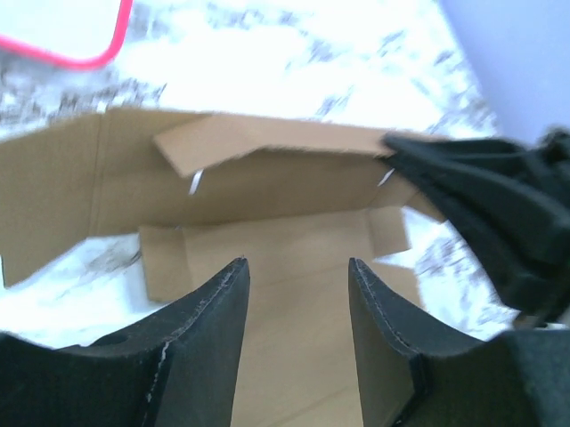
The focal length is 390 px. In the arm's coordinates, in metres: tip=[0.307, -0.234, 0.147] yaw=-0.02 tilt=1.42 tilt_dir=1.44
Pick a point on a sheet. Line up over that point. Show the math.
Sheet: at (282, 241)
Where the gripper would land: (181, 329)
Error right in the picture ≈ 0.066 m
Error up in the picture ≈ 0.076 m
Picture right, in the arm's axes = (cos(yaw), sin(yaw)) = (cos(-0.02), sin(-0.02)) = (1.000, -0.020)
Picture up, in the arm's axes = (-sin(yaw), cos(yaw)) = (0.020, 1.000)
Move = error right × picture right + error up × picture up = 0.066 × (1.000, -0.020) + 0.076 × (0.020, 1.000) = (0.068, 0.075) m
Goal = tip + move = (0.307, -0.234) + (0.068, 0.075) = (0.375, -0.159) m
Length of the move = √(0.068² + 0.075²) = 0.101 m
Lined up before moving (within 0.02 m)? 0.101 ≥ 0.02, so no
